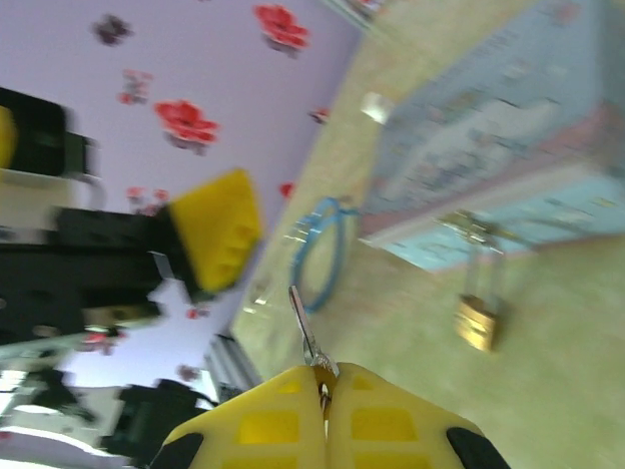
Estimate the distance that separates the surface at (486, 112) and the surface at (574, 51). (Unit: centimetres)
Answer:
5.0 centimetres.
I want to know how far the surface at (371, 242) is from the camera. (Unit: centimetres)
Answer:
28.3 centimetres.
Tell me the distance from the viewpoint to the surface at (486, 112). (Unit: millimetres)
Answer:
225 millimetres.
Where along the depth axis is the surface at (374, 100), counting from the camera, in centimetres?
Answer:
44.3 centimetres.
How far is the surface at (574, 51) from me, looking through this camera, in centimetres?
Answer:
18.6 centimetres.
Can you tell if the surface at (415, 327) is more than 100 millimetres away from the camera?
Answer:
Yes.
